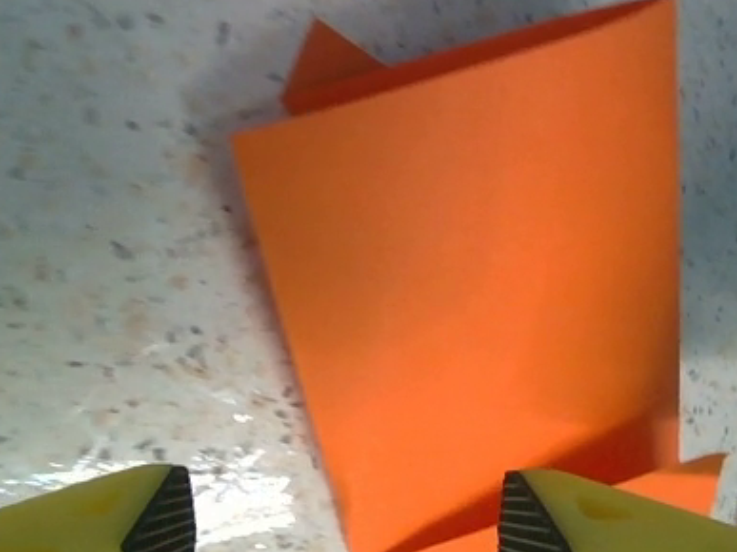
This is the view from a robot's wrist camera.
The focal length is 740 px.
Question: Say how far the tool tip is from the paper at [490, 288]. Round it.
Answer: ~7 centimetres

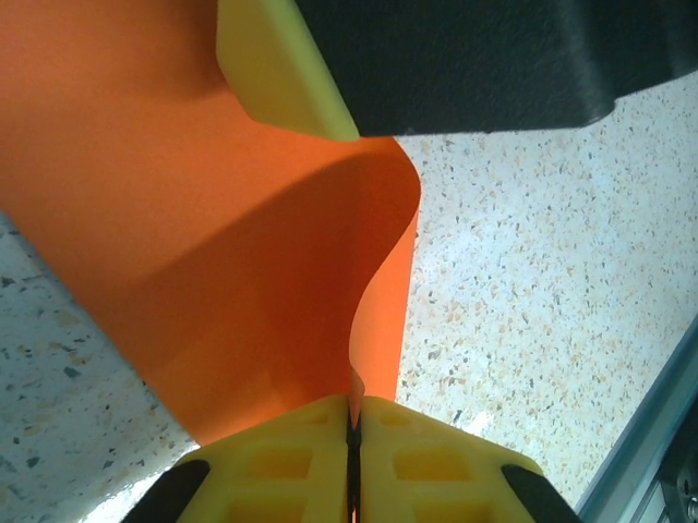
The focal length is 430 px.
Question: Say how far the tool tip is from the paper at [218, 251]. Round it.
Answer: ~5 centimetres

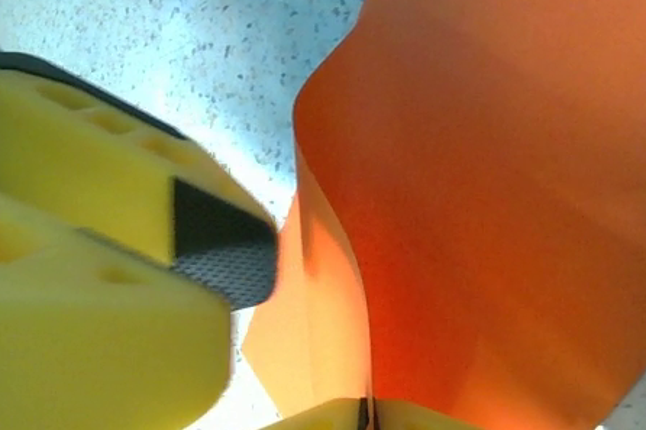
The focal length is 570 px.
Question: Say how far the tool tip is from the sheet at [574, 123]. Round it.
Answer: ~6 centimetres

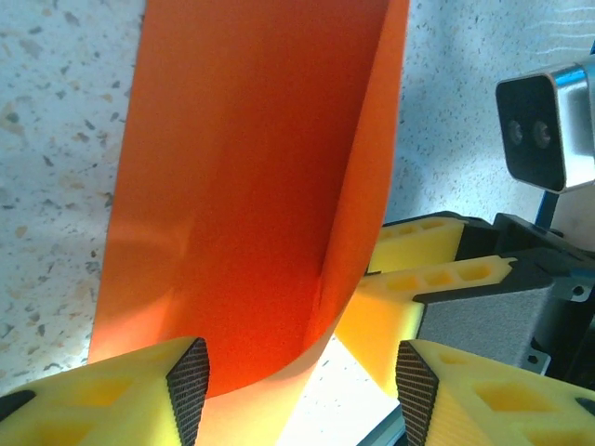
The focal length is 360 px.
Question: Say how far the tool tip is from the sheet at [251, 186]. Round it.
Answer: ~6 centimetres

